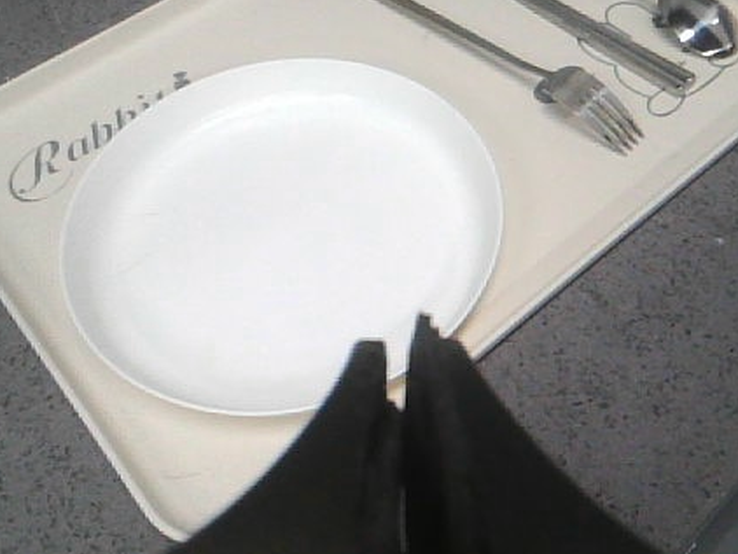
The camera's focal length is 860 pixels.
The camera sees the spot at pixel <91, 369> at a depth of 0.350 m.
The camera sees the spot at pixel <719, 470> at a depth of 0.310 m.
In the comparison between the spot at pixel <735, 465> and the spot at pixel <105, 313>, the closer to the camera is the spot at pixel <735, 465>.
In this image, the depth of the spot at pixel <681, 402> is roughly 0.325 m.
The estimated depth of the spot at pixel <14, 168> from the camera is 0.413 m.
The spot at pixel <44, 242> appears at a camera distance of 0.388 m.
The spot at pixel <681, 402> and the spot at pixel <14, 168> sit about 0.314 m from each other.
